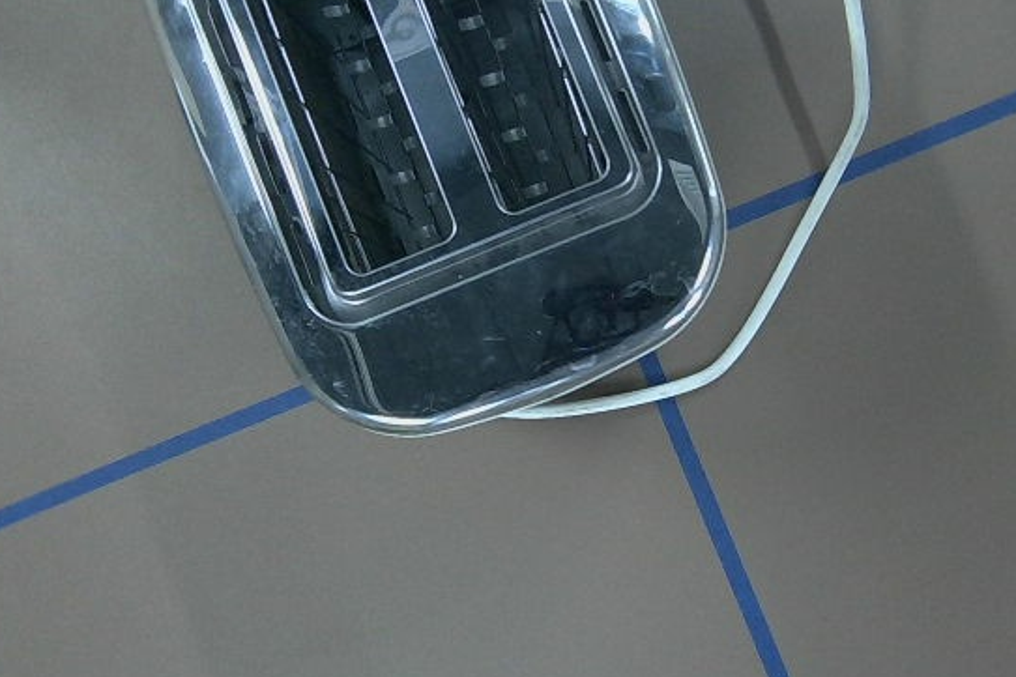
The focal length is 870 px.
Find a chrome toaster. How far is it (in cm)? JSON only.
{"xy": [425, 124], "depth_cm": 27.6}
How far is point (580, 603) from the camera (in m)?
0.45
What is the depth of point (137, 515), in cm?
47.0
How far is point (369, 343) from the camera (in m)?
0.28
